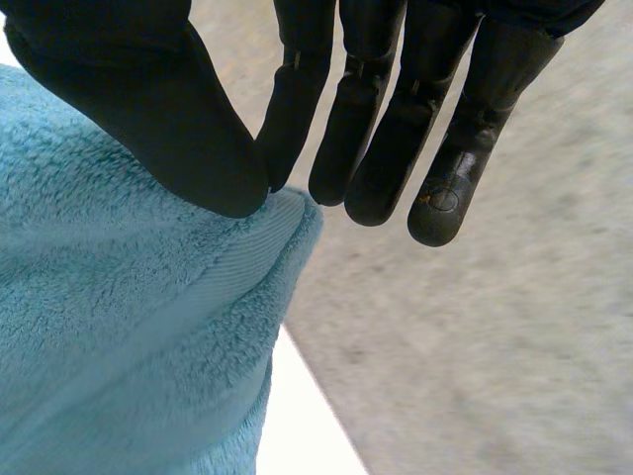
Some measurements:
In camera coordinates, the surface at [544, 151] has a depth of 47.1 centimetres.
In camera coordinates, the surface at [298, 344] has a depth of 57.7 centimetres.
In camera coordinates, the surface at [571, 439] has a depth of 42.7 centimetres.
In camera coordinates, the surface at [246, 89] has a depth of 67.3 centimetres.
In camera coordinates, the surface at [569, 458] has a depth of 42.6 centimetres.
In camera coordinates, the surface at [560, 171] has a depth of 46.1 centimetres.
